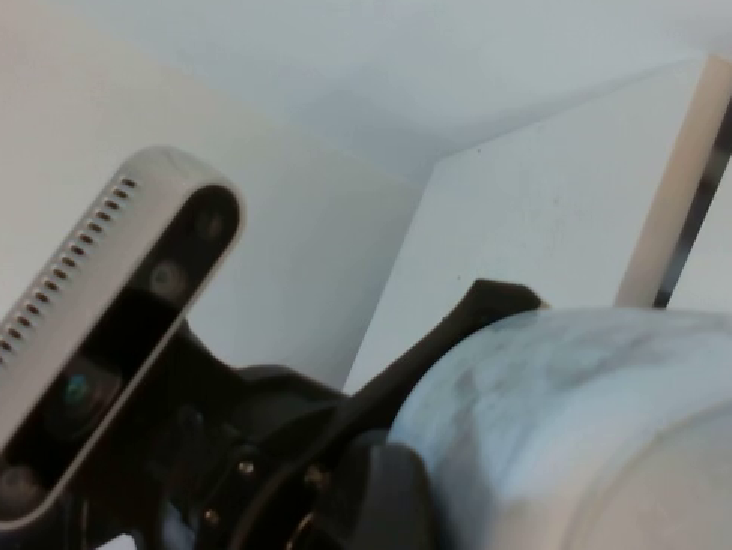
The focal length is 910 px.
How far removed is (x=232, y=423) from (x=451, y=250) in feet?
2.963

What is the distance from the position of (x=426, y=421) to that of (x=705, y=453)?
0.129 feet

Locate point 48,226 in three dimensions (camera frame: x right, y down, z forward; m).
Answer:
(-0.457, -0.070, 1.299)

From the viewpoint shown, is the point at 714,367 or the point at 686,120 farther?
the point at 686,120

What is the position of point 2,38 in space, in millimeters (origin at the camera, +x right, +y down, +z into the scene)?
(-506, -330, 1256)

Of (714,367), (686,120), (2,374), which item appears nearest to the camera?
(714,367)

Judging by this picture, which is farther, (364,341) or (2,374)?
(364,341)

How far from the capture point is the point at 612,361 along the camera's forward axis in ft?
0.324

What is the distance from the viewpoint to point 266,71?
1232mm

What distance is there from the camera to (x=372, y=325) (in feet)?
4.174

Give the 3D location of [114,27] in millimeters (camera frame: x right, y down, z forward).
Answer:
(-366, -361, 1321)

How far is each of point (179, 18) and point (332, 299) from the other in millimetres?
513

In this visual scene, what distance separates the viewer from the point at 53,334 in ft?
0.674

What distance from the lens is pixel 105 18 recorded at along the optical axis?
1298 millimetres

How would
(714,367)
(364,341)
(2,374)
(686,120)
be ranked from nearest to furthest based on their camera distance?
(714,367)
(2,374)
(686,120)
(364,341)

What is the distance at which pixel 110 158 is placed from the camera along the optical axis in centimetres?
131.4

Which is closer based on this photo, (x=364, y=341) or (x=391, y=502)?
(x=391, y=502)

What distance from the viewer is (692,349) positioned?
3.86 inches

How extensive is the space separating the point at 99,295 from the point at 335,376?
1.291m

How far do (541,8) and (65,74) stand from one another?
766 mm

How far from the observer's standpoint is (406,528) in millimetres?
95

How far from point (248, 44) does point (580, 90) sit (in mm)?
455

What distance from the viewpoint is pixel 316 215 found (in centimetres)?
144.8
